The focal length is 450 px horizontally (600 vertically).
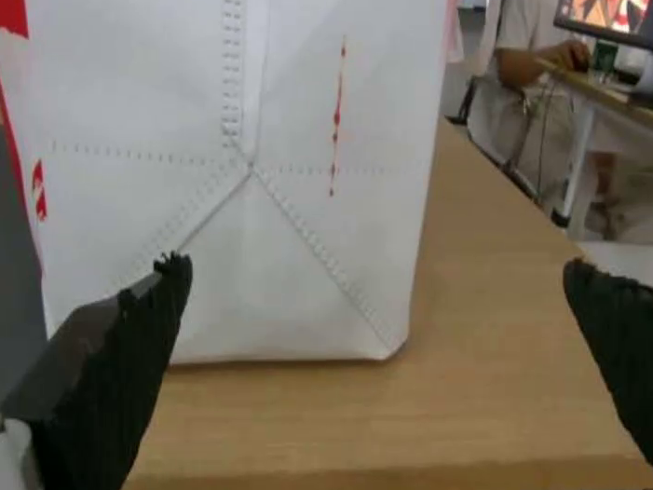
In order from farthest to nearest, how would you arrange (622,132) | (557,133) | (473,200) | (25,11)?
(557,133)
(622,132)
(473,200)
(25,11)

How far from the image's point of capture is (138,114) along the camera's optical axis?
217 mm

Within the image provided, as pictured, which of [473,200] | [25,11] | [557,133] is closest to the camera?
[25,11]

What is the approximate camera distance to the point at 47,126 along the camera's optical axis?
21.6 centimetres

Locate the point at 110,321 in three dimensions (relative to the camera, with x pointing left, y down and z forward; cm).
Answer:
(4.2, 1.1, 9.0)

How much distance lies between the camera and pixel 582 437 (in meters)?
0.264

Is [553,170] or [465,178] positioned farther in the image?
[553,170]

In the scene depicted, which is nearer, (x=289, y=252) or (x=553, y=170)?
(x=289, y=252)

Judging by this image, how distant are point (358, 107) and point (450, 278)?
0.623ft

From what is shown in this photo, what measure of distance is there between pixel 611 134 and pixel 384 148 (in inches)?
50.52

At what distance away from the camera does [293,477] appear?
230 mm

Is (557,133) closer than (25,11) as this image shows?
No

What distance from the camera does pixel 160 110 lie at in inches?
8.57

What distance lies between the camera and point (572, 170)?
4.588 ft

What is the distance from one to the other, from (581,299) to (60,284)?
237 millimetres

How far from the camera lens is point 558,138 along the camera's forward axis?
164.0 cm

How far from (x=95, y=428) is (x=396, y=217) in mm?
198

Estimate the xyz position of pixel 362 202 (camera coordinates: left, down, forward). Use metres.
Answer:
(-0.020, -0.017, 0.249)

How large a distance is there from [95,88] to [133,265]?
0.066m

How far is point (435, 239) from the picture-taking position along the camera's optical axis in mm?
433

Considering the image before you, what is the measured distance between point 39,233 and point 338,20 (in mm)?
166

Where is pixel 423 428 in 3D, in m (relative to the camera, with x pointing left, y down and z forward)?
(-0.056, 0.079, 0.257)

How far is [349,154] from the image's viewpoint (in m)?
0.237
